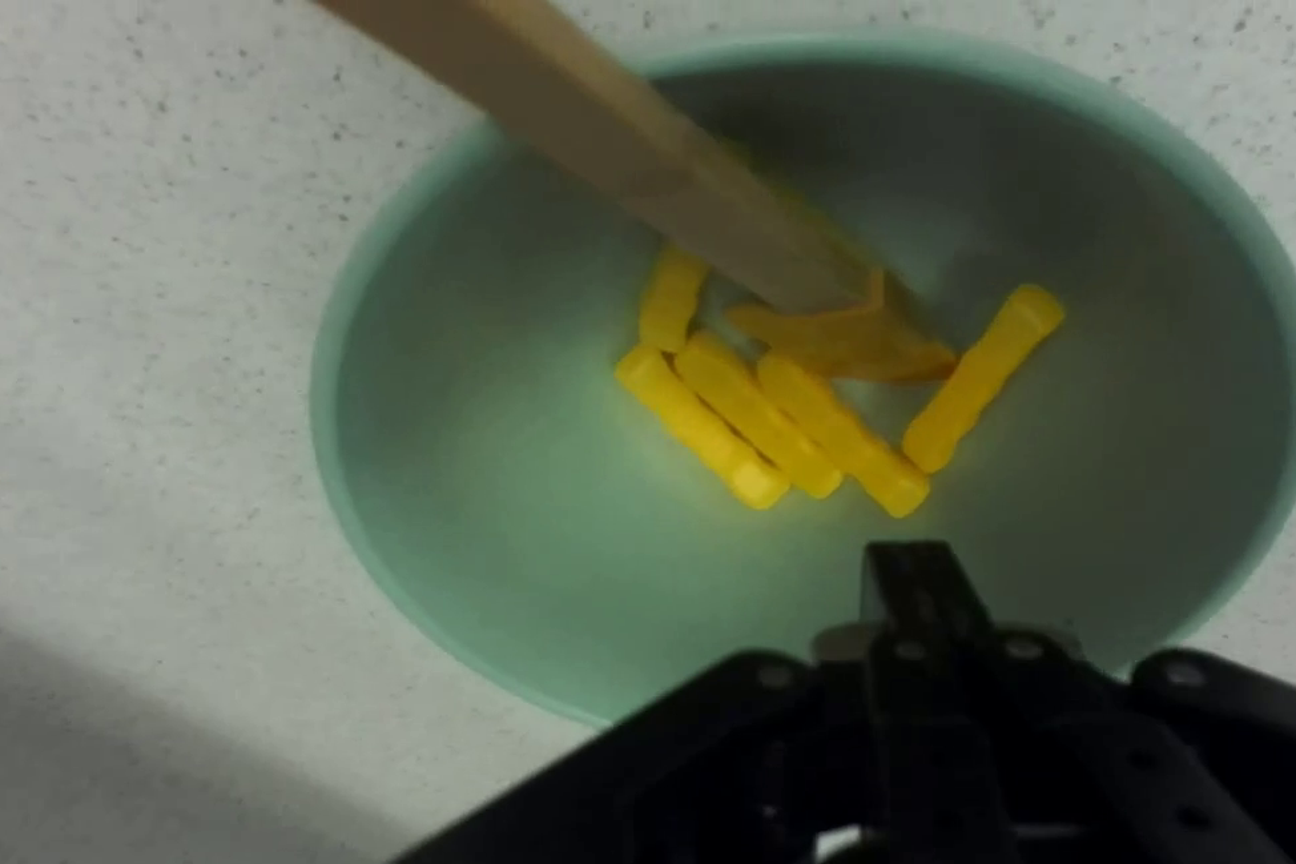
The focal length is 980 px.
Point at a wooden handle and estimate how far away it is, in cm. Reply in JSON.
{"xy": [503, 48], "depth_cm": 9.7}
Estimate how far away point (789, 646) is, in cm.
23.9
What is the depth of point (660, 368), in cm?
23.2
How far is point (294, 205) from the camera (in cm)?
23.0
